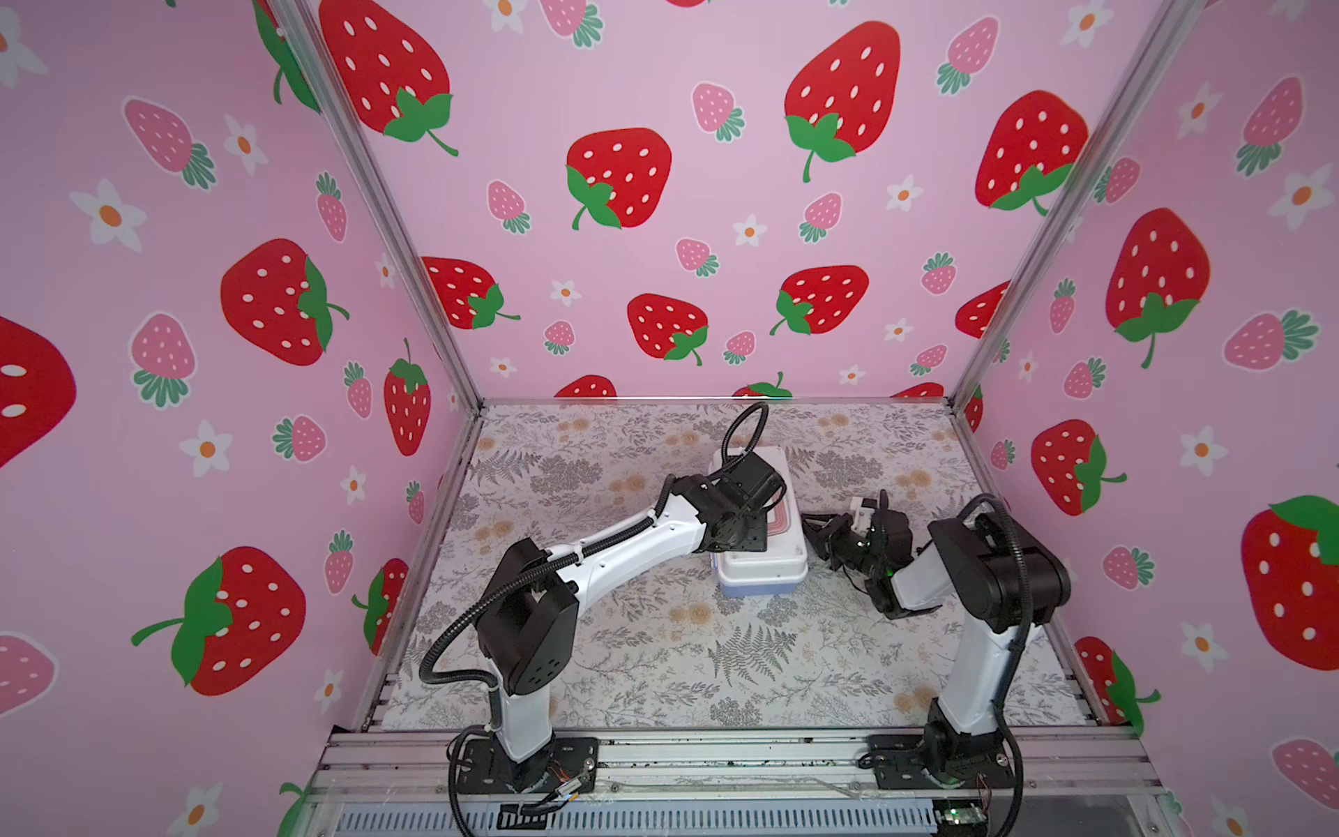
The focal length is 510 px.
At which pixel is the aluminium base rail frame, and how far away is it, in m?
(811, 758), 0.772 m
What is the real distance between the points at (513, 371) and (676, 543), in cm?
81.0
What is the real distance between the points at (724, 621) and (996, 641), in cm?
44.9
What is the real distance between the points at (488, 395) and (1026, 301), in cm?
122.1
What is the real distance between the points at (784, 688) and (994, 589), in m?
0.42
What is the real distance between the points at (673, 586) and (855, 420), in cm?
59.5
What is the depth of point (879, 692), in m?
0.82
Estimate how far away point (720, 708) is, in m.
0.81
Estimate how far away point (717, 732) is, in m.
0.79
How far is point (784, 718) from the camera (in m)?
0.80
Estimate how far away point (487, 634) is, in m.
0.51
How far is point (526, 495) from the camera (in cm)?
107.3
